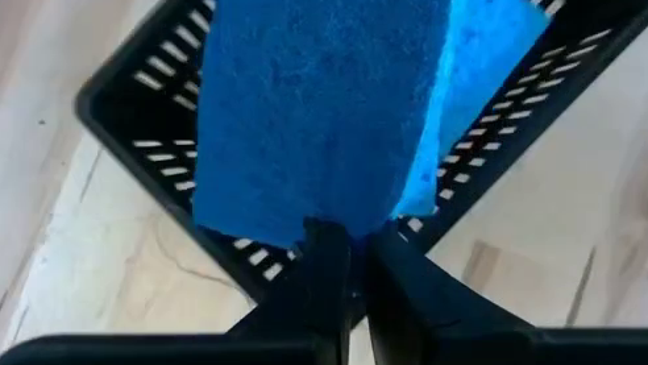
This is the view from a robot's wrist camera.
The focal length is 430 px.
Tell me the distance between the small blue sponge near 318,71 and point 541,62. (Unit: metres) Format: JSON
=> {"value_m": 0.111}
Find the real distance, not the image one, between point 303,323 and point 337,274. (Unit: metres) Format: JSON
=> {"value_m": 0.017}
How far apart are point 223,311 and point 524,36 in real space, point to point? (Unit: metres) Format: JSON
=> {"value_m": 0.166}
